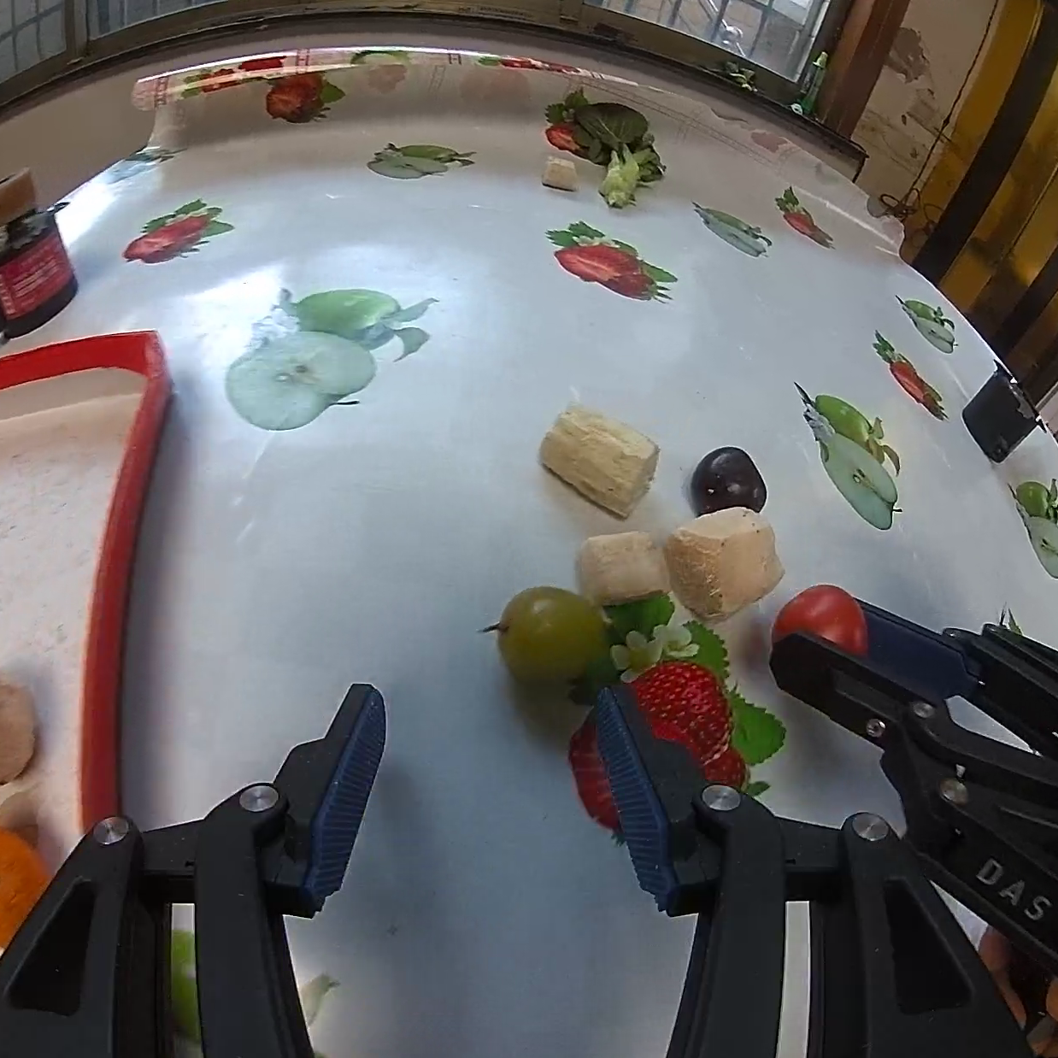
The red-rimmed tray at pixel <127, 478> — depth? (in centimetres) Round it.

Estimated at 12 centimetres.

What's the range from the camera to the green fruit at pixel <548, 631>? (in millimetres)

Roughly 130 millimetres.

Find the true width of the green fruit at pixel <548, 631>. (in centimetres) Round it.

Best guess: 3 centimetres.

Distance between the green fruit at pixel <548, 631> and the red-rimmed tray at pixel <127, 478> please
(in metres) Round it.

Around 0.13 metres.

